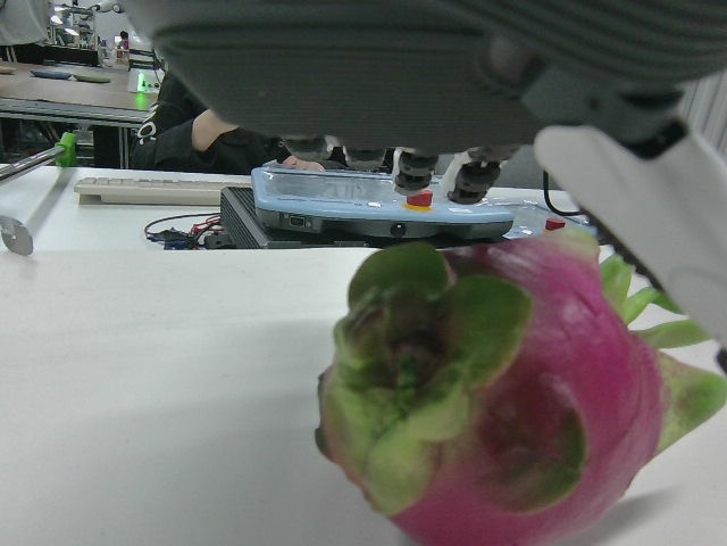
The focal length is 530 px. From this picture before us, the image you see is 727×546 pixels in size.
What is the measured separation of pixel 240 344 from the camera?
0.981 feet

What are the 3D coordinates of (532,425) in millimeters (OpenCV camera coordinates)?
(39, 37, 124)

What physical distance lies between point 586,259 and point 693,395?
0.063 meters

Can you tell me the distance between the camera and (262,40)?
0.082 metres

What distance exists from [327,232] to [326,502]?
15.19 inches

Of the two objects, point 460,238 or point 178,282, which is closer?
point 178,282

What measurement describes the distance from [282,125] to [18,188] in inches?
36.87

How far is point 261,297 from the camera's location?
36.0 cm

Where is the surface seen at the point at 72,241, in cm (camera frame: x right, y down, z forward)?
(-37.0, -3.7, 66.2)

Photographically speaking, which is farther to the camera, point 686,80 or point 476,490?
point 476,490

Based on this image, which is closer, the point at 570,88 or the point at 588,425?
the point at 570,88

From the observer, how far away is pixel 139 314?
12.47 inches

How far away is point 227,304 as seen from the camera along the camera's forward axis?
0.344 metres

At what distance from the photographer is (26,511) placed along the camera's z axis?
17.9cm

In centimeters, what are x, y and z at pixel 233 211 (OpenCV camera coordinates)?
(-16.5, -7.5, 65.9)

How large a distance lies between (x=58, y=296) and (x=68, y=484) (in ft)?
0.553

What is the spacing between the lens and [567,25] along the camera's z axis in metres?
0.065

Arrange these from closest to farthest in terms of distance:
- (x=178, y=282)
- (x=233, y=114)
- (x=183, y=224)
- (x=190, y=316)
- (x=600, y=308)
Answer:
(x=233, y=114), (x=600, y=308), (x=190, y=316), (x=178, y=282), (x=183, y=224)

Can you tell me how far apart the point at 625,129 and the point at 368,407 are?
3.27 inches

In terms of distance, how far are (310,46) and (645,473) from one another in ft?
0.793

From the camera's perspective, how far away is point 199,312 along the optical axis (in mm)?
330

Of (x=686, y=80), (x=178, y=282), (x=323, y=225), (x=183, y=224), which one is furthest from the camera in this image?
(x=183, y=224)

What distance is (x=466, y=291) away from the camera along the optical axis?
13.7 cm
